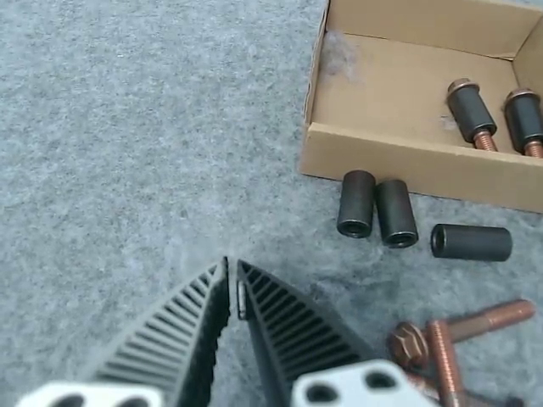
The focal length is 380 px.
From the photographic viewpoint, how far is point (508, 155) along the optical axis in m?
0.177

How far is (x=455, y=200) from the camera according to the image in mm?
206

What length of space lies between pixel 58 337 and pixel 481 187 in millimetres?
214

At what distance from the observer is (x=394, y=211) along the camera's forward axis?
0.611 ft

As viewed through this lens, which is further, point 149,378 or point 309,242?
point 309,242

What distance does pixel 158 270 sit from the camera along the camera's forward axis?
0.185 meters

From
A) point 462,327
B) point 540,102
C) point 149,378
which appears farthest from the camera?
point 540,102

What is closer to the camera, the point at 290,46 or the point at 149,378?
the point at 149,378

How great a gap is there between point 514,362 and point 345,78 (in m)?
0.177

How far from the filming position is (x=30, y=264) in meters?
0.187

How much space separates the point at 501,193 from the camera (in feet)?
0.643

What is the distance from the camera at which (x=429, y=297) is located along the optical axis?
0.179 m

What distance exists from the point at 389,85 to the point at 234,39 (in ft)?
0.364

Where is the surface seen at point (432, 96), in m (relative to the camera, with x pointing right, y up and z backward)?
(0.100, 0.068, -0.237)

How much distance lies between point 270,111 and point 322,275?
10.8 centimetres

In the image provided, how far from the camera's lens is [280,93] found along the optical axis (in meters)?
0.242

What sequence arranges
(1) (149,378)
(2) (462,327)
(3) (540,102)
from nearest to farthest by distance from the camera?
(1) (149,378), (2) (462,327), (3) (540,102)

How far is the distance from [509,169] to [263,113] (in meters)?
0.134

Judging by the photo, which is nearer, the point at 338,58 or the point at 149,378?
the point at 149,378

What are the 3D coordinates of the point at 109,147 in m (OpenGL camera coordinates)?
(-0.093, 0.034, -0.222)

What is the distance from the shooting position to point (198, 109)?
0.236m

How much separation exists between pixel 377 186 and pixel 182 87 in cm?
13.7

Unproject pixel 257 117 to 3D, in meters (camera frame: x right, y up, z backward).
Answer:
(-0.008, 0.054, -0.233)
